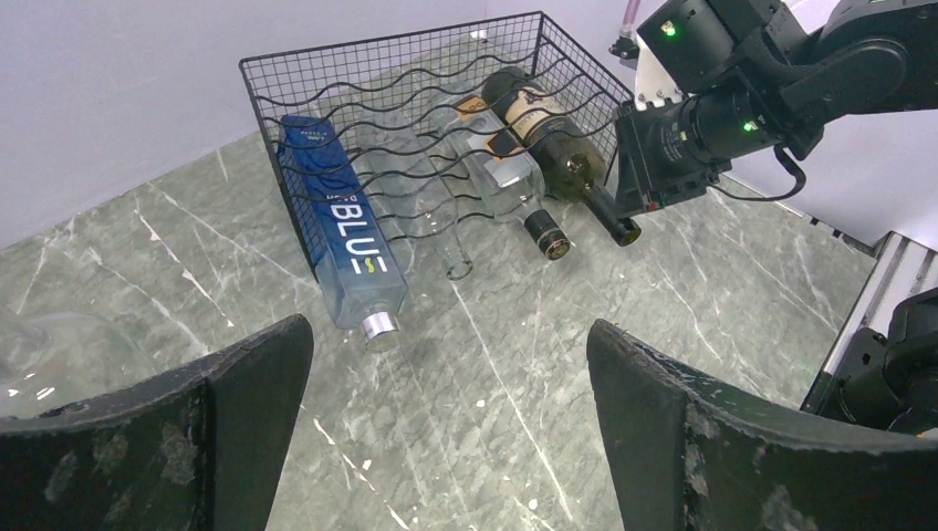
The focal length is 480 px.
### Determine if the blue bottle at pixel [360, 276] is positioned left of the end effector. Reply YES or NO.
YES

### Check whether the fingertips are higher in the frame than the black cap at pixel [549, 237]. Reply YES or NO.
NO

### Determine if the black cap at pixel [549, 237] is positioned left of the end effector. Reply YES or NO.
NO

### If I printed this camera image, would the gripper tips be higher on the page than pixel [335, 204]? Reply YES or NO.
NO

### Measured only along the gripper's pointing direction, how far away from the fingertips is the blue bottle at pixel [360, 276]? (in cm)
17.6

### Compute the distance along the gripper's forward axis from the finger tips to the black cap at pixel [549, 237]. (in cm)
25.2

